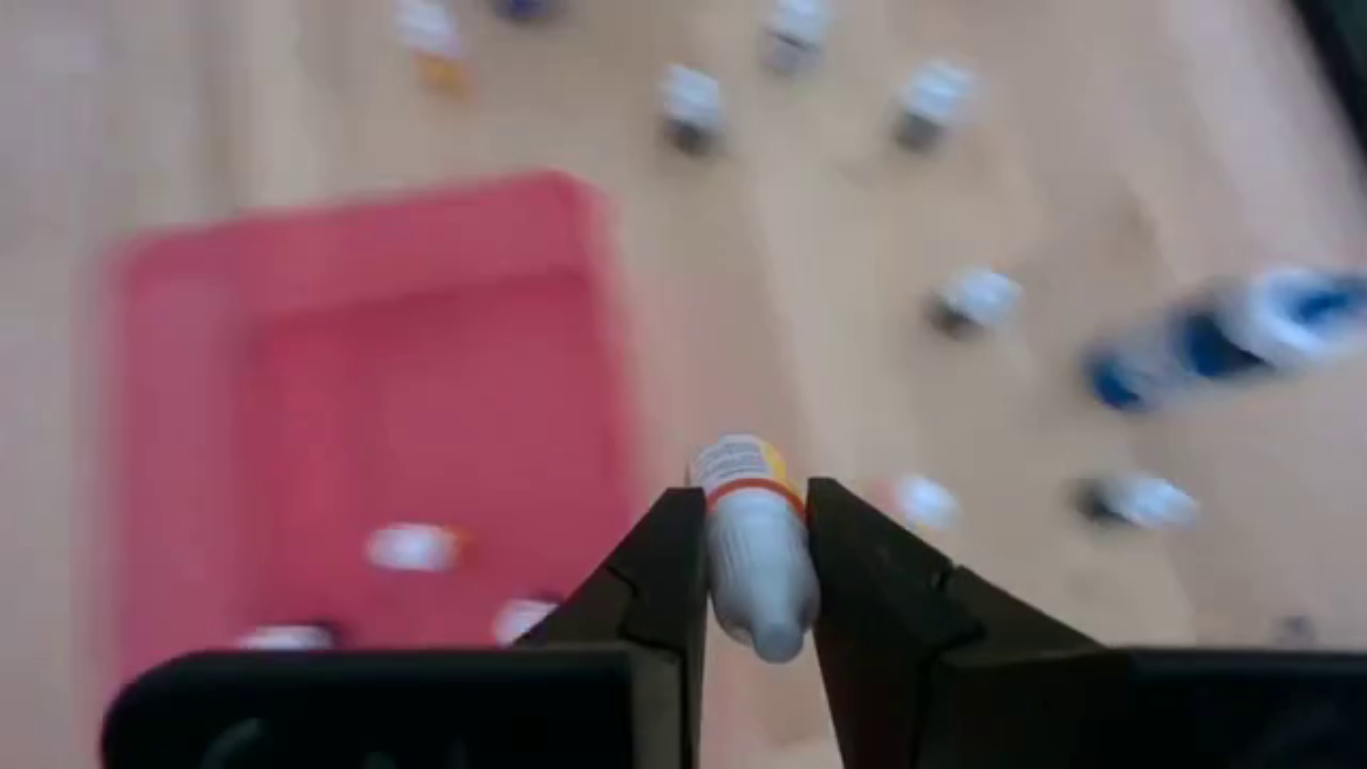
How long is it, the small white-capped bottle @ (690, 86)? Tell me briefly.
Roughly 3.8 centimeters at its longest.

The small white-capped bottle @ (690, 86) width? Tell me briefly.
About 2.7 centimeters, judging by the image.

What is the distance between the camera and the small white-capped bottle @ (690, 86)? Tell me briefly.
32.3 centimeters, roughly.

